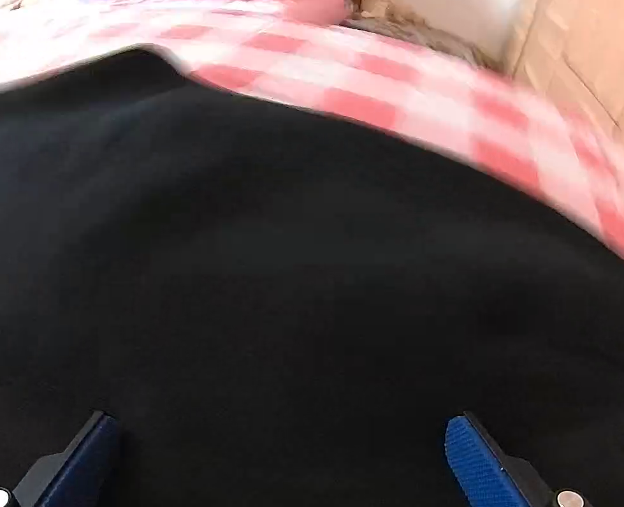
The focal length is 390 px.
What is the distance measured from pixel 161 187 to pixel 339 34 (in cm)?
36.9

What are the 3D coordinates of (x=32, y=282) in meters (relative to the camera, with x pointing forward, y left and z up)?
(0.138, 0.118, -0.008)

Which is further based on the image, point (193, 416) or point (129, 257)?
point (129, 257)

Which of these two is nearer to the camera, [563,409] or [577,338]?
[563,409]

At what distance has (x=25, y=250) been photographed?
148 millimetres

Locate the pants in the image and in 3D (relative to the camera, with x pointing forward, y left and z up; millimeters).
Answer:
[218, 268], at (147, 35, -5)

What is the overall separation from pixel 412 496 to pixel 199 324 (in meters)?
0.090

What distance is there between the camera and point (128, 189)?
0.172 meters

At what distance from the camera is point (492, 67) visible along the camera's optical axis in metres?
1.376

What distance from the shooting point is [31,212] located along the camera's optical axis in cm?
16.4

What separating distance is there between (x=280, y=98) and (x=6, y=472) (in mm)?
293

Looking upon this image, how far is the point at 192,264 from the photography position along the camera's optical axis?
5.79 inches

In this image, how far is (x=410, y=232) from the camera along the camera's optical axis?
168 mm

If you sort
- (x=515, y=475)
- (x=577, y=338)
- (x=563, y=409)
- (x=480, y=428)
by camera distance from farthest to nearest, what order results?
(x=577, y=338) → (x=563, y=409) → (x=480, y=428) → (x=515, y=475)

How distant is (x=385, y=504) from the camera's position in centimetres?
9.7

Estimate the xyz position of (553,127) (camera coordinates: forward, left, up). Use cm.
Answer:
(36.3, -26.6, 14.8)

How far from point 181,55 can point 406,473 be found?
0.398m

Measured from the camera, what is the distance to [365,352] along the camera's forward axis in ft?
0.425
